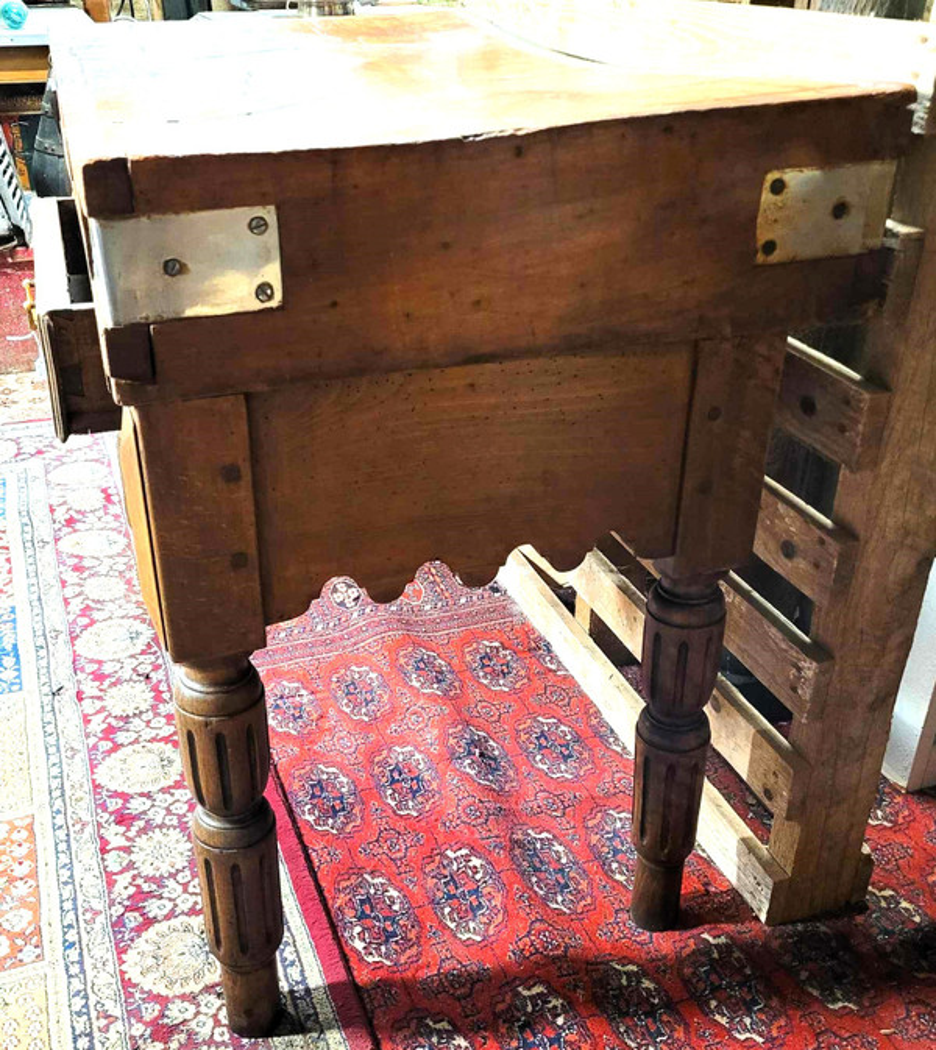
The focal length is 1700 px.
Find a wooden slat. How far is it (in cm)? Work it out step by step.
Pixel: (623, 723)
Endpoints: (507, 560), (772, 897)
Size in pixels = √((772 - 507)² + (897 - 560)²) = 429 px
True size ≈ 54.7 cm
Distance = focal length × true size / size in pixels = 1700 × 54.7 / 429 = 216.8 cm
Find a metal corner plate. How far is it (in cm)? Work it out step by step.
Pixel: (186, 264)
Endpoints: (92, 272), (278, 256)
Size in pixels = √((278 - 92)² + (272 - 256)²) = 187 px
True size ≈ 13.9 cm
Distance = focal length × true size / size in pixels = 1700 × 13.9 / 187 = 126.4 cm
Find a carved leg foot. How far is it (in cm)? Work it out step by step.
Pixel: (234, 832)
Endpoints: (216, 660), (256, 1035)
Size in pixels = √((256 - 216)² + (1035 - 660)²) = 377 px
True size ≈ 35.0 cm
Distance = focal length × true size / size in pixels = 1700 × 35.0 / 377 = 157.8 cm
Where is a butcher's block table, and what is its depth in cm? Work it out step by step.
Pixel: (443, 347)
Endpoints: (170, 651), (755, 27)
Size in pixels = √((755 - 170)² + (651 - 27)²) = 855 px
True size ≈ 70.4 cm
Distance = focal length × true size / size in pixels = 1700 × 70.4 / 855 = 140.0 cm
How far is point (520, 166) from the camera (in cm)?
131.0
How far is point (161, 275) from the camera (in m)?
1.269
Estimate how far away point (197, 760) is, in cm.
153.8
